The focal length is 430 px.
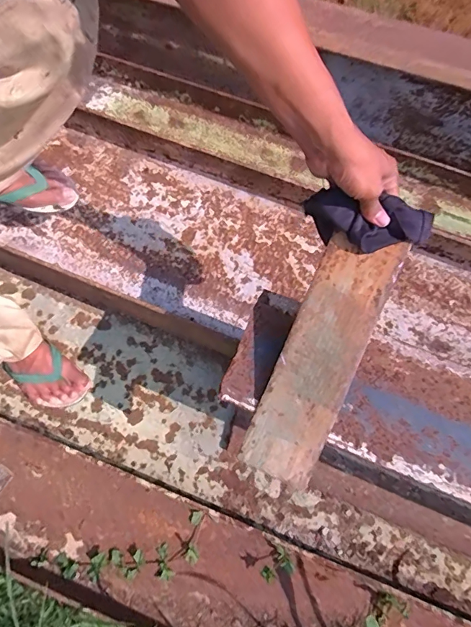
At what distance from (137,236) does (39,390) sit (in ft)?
1.205

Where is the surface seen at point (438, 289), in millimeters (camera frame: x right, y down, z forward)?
(403, -48, 846)

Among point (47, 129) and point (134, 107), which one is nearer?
point (47, 129)

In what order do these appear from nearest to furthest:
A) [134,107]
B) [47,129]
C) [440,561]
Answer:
[47,129], [440,561], [134,107]

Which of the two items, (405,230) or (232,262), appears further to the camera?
(232,262)

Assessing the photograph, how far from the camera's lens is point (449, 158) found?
1.146m

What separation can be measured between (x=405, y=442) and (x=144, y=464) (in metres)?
0.506

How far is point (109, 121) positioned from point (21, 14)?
53.5 cm

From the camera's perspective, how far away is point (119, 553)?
0.903 m

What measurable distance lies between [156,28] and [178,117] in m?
0.227

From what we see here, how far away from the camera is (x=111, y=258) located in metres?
0.881

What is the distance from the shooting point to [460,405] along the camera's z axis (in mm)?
545

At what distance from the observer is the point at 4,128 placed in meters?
0.538

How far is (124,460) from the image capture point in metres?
0.823

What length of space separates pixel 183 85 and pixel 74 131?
1.298 feet

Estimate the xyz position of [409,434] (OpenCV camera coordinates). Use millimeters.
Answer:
(214, 149, 525)

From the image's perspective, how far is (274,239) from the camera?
886 millimetres

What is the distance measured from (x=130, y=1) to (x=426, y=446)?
4.183ft

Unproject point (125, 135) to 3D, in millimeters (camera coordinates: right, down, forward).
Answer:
(-232, -377, 903)

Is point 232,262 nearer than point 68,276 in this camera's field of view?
No

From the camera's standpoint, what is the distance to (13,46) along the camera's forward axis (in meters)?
0.403

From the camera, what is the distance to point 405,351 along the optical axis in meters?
0.576

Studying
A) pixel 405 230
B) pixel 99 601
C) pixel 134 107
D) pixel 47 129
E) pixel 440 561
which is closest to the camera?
pixel 405 230
